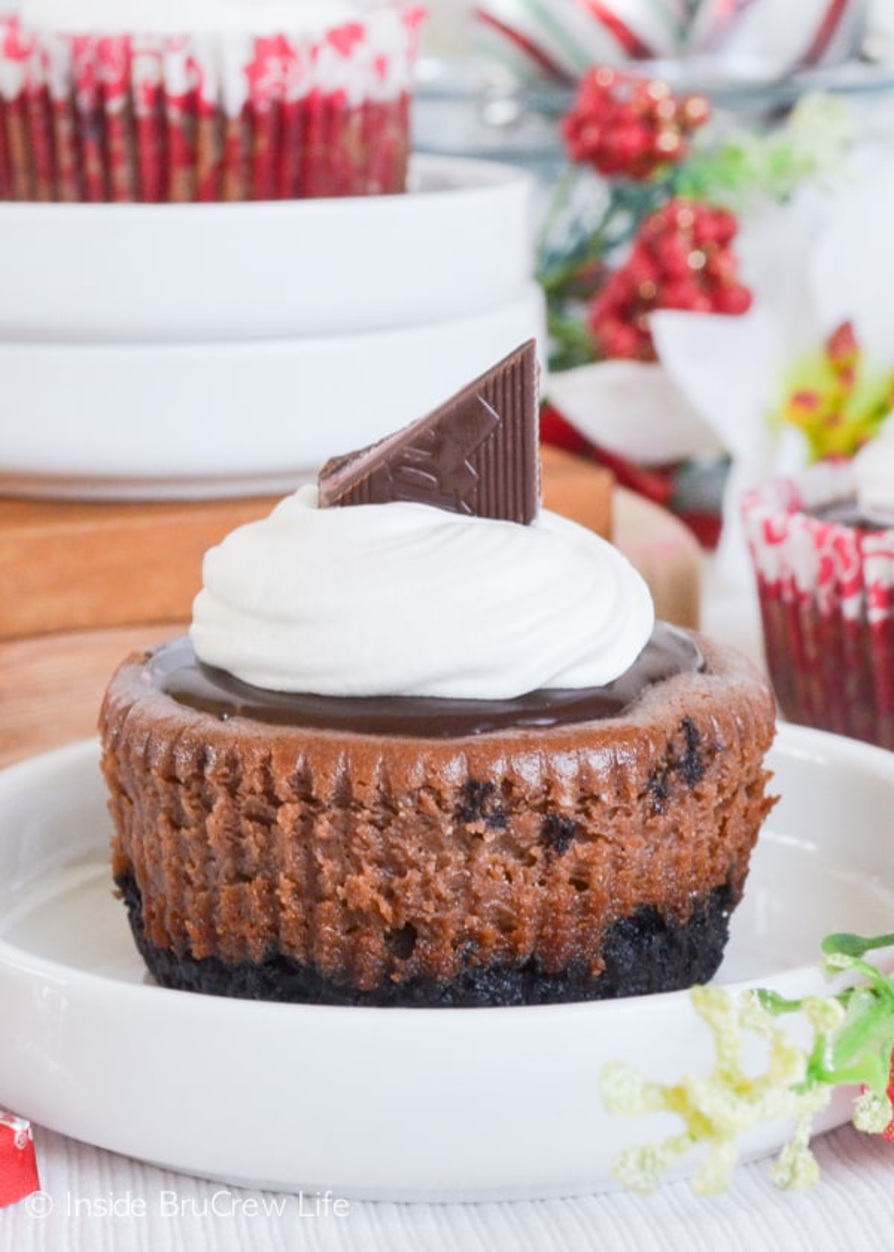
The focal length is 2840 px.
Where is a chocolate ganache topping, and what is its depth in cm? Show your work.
Location: (417, 711)
Edges: (172, 698), (704, 666)
Size in the image = √((704 − 172)² + (698 − 666)²) = 533 px
Actual size ≈ 5.5 cm
Depth = focal length × actual size / size in the image = 2840 × 5.5 / 533 = 29.3 cm
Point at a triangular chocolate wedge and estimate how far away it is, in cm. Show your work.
Location: (456, 452)
Edges: (321, 506), (537, 419)
Size in the image = √((537 − 321)² + (506 − 419)²) = 233 px
Actual size ≈ 2.5 cm
Depth = focal length × actual size / size in the image = 2840 × 2.5 / 233 = 30.5 cm
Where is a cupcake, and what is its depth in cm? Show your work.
Location: (434, 744)
Edges: (106, 756), (768, 732)
Size in the image = √((768 − 106)² + (756 − 732)²) = 662 px
Actual size ≈ 6.9 cm
Depth = focal length × actual size / size in the image = 2840 × 6.9 / 662 = 29.6 cm
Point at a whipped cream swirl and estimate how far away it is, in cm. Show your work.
Location: (419, 602)
Edges: (195, 598), (651, 611)
Size in the image = √((651 − 195)² + (611 − 598)²) = 456 px
Actual size ≈ 4.8 cm
Depth = focal length × actual size / size in the image = 2840 × 4.8 / 456 = 29.9 cm
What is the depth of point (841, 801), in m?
0.338
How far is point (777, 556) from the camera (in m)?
0.392
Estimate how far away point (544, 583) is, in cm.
29.7
